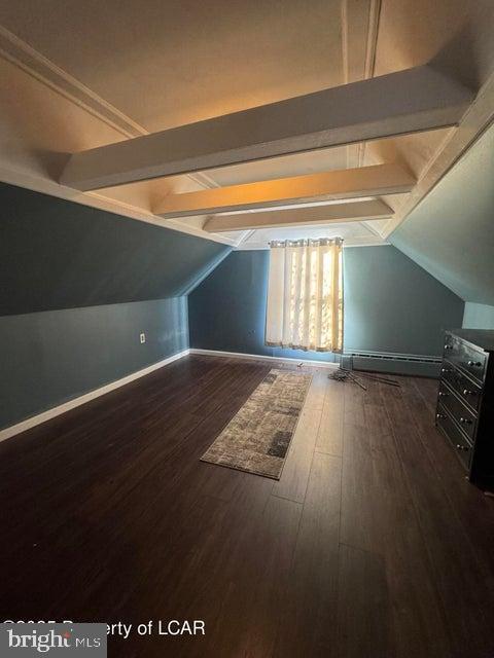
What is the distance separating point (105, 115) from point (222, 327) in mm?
3280

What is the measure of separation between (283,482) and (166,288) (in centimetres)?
292

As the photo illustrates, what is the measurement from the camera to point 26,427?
2.24 meters

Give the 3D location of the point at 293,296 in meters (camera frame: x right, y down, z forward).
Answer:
(0.71, -0.49, 3.80)

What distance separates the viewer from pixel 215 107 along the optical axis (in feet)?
4.29

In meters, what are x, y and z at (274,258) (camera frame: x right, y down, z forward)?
(0.41, -1.07, 3.82)

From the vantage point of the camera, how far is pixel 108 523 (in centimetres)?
138

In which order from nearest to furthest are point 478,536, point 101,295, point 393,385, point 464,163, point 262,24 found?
1. point 262,24
2. point 464,163
3. point 478,536
4. point 101,295
5. point 393,385

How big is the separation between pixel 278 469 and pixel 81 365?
229cm

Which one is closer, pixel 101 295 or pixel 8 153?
pixel 8 153

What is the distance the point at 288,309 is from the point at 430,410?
83.1 inches

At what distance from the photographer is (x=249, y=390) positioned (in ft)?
10.2

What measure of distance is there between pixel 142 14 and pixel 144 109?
0.50 meters

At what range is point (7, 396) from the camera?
6.92 feet

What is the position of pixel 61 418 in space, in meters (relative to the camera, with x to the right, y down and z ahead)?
(-1.80, 0.87, 2.44)

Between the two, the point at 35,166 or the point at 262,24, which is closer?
the point at 262,24

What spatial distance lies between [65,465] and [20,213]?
1.71 meters

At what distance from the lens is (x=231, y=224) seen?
2793mm

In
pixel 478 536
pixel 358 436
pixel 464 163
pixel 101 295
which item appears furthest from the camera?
pixel 101 295

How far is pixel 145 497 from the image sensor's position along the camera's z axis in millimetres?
1557

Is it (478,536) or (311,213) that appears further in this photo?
(311,213)

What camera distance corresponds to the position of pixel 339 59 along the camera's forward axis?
3.37 ft

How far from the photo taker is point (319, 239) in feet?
11.7
